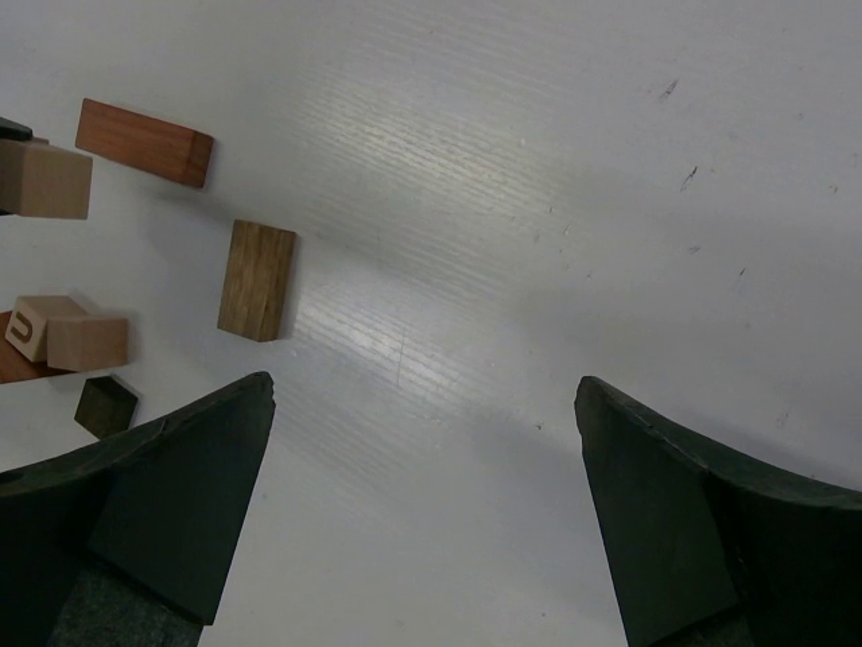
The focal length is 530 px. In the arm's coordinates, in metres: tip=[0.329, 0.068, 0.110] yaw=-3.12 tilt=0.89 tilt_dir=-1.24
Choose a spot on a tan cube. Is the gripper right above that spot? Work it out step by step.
Tan cube: pixel (88, 343)
Going straight down, the gripper lands at: (508, 353)
Error right in the image: about -0.239 m
Error up in the image: about -0.001 m
Image right, in the arm's axes = (cos(yaw), sin(yaw)) = (cos(-3.12), sin(-3.12)) = (-1.000, -0.022)
Image up, in the arm's axes = (-sin(yaw), cos(yaw)) = (0.022, -1.000)
Move = error right * image right + error up * image up = -0.239 * (-1.000, -0.022) + (-0.001) * (0.022, -1.000) = (0.239, 0.006) m
Goal = tip + move = (0.329, 0.068) + (0.239, 0.006) = (0.568, 0.074) m
Distance to move = sqrt(0.239^2 + 0.006^2) = 0.239 m
Lined up (within 0.02 m)? 0.239 >= 0.02, so no
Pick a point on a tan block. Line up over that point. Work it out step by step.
Tan block: pixel (34, 310)
Going straight down, the gripper lands at: (508, 353)
Error right in the image: about -0.279 m
Error up in the image: about 0.018 m
Image right, in the arm's axes = (cos(yaw), sin(yaw)) = (cos(-3.12), sin(-3.12)) = (-1.000, -0.022)
Image up, in the arm's axes = (-sin(yaw), cos(yaw)) = (0.022, -1.000)
Move = error right * image right + error up * image up = -0.279 * (-1.000, -0.022) + 0.018 * (0.022, -1.000) = (0.279, -0.012) m
Goal = tip + move = (0.329, 0.068) + (0.279, -0.012) = (0.608, 0.056) m
Distance to move = sqrt(0.279^2 + (-0.012)^2) = 0.279 m
Lined up before the move (within 0.02 m)? 0.279 >= 0.02, so no
